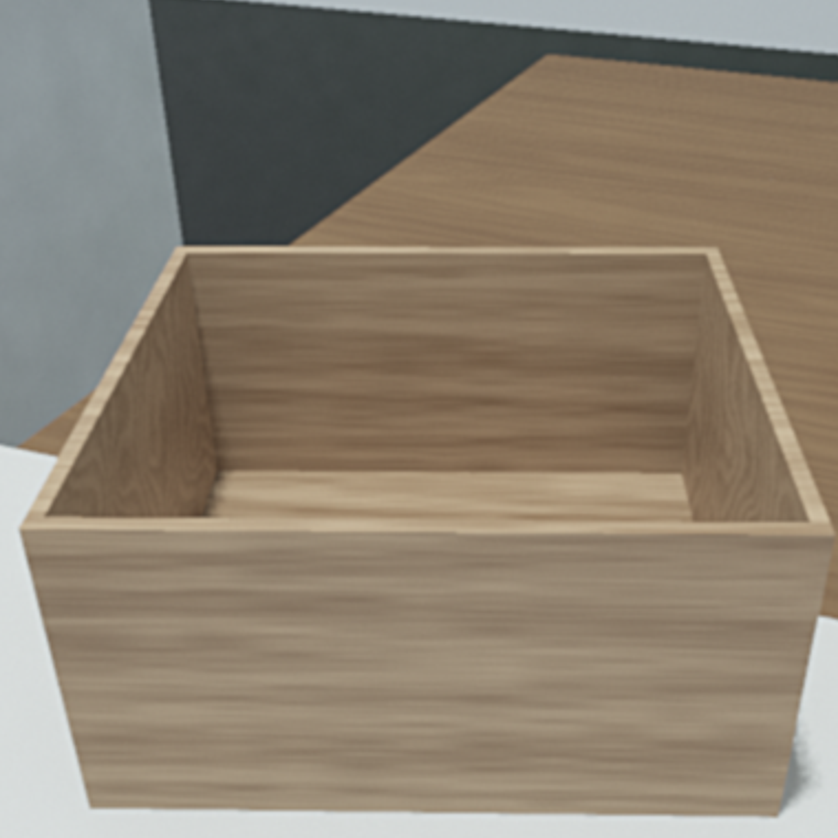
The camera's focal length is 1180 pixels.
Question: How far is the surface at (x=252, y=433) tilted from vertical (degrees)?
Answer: 0

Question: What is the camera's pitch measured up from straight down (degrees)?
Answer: 59

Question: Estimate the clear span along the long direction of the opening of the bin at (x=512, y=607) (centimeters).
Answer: 14.9

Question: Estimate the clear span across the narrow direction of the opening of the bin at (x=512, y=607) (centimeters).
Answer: 13.0

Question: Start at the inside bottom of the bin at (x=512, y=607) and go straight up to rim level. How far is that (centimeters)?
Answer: 7.6

